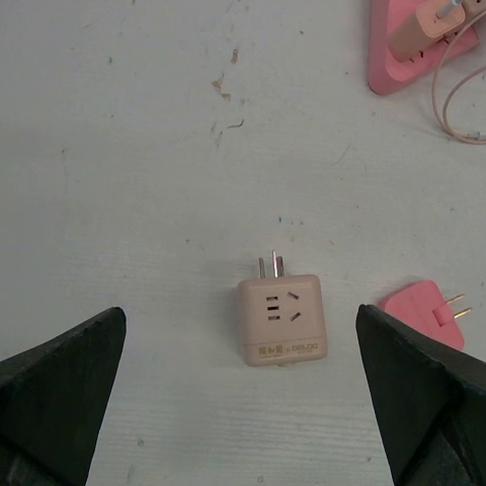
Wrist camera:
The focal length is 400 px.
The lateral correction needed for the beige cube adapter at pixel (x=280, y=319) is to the right.
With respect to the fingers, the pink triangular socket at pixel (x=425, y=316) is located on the right.
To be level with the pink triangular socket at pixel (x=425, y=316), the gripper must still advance 8.7 cm.
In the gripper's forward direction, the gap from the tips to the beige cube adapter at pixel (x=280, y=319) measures 5.6 cm.
